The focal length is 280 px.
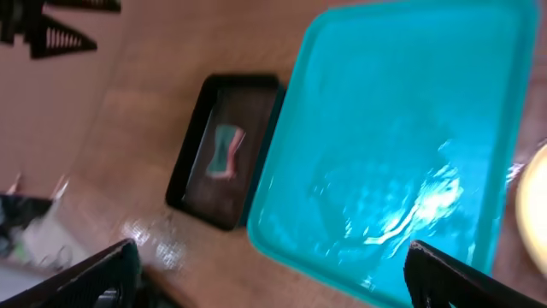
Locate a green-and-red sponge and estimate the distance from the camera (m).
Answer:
(224,153), 0.499 m

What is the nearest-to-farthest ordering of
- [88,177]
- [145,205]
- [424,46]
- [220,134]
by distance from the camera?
[424,46] < [220,134] < [145,205] < [88,177]

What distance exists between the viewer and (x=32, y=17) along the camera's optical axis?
1.088ft

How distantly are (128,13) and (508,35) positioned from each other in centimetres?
101.1

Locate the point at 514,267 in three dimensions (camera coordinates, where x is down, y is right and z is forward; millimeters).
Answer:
(113, 242, 272)

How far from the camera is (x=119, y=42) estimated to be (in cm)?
91.4

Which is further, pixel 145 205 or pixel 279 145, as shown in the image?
pixel 145 205

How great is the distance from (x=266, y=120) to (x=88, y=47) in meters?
0.29

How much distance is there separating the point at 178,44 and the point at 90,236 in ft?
1.76

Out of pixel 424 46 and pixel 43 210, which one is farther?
pixel 43 210

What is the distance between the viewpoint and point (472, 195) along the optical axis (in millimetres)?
307

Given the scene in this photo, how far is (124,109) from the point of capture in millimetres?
780

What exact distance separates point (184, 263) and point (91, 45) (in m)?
0.38

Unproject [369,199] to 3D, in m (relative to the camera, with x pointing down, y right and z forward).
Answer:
(0.062, 0.130, 0.364)

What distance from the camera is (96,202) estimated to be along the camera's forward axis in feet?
2.35

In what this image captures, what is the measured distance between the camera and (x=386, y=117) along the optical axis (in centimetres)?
38.4

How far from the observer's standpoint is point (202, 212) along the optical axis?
507 mm

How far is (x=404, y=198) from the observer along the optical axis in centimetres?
34.2
